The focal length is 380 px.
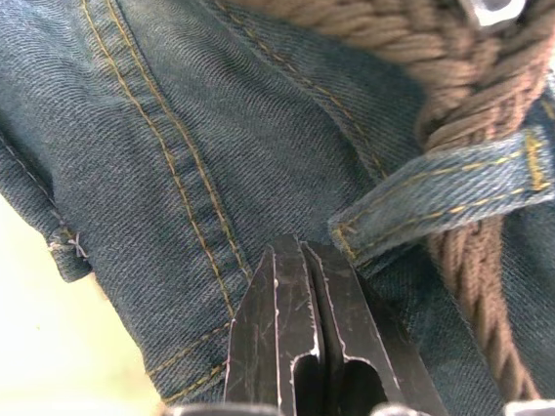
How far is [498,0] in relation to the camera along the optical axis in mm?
63

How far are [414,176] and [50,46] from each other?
109 mm

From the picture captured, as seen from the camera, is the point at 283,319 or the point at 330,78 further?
the point at 330,78

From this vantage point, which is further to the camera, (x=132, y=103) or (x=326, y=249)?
(x=132, y=103)

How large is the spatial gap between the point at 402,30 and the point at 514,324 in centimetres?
6.4

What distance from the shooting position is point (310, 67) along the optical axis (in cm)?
9.2

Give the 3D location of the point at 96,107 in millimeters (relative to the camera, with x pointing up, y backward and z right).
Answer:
(27, -103, -49)

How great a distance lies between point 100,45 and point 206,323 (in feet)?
0.283

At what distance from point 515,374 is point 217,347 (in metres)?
0.066

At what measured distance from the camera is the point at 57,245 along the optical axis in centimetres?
10.5

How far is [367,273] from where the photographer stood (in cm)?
9.0

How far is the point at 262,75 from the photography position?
104mm

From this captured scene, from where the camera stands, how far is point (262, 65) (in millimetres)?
104

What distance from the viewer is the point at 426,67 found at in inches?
2.78

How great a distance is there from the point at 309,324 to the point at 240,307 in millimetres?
16

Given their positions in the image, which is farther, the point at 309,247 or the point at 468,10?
the point at 309,247

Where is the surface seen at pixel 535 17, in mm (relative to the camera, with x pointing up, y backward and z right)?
(32, -64, 43)

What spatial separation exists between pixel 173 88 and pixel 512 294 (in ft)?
0.322

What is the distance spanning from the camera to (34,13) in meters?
0.116

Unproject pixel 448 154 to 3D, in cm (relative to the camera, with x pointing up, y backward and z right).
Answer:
(0.9, -6.5, 2.9)

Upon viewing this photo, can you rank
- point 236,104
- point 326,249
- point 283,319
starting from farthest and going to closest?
point 236,104 > point 326,249 > point 283,319

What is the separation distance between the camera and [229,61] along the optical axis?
10.5 cm

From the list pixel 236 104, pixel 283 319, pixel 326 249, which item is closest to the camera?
pixel 283 319
